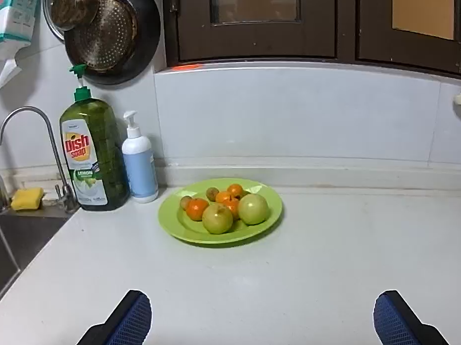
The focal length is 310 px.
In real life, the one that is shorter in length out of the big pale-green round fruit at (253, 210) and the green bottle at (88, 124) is the big pale-green round fruit.
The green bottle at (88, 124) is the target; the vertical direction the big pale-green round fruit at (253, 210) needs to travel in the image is up.
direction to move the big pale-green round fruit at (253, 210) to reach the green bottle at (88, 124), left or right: left
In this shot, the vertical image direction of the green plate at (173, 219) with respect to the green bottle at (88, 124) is down.
